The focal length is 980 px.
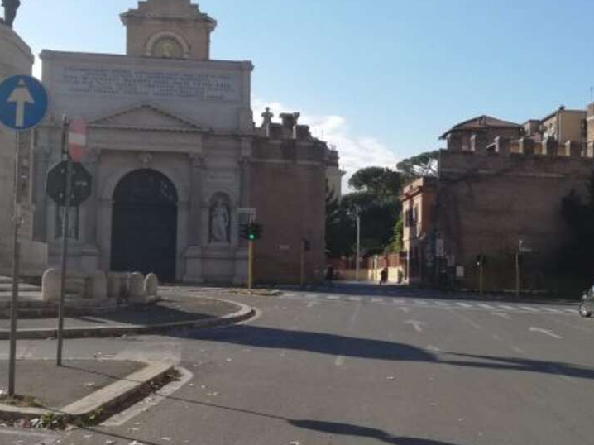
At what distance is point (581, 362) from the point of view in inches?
695

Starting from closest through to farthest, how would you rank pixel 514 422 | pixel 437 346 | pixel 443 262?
1. pixel 514 422
2. pixel 437 346
3. pixel 443 262

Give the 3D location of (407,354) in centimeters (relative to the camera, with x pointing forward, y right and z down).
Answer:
(1847, 209, 249)

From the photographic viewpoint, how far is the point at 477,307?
42.1 meters

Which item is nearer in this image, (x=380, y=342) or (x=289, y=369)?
(x=289, y=369)

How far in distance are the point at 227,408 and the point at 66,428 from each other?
2167 millimetres

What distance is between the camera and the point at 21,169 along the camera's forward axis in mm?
28667

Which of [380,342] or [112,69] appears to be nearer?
[380,342]

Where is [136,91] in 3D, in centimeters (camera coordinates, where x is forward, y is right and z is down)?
(6411, -1035, -851)

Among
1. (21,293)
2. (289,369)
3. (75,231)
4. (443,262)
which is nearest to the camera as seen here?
(289,369)

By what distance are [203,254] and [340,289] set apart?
912cm

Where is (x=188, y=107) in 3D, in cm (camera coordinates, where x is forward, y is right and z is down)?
(6408, -705, -750)

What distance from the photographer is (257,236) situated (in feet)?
148

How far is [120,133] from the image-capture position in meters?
62.8

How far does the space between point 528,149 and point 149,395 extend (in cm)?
6610

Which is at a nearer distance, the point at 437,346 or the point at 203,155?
the point at 437,346

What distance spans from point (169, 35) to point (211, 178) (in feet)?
48.0

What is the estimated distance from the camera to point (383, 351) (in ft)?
62.9

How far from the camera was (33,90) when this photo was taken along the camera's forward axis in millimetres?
10953

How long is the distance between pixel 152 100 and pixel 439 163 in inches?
875

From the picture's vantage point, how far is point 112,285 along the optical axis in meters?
27.8

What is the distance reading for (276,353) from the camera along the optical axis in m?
18.2

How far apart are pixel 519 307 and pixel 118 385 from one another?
3595cm
